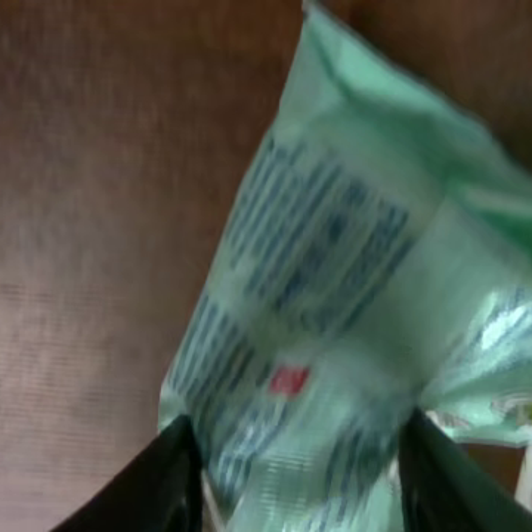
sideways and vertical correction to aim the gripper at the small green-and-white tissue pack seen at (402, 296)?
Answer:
Right by 1.7cm and up by 3.4cm
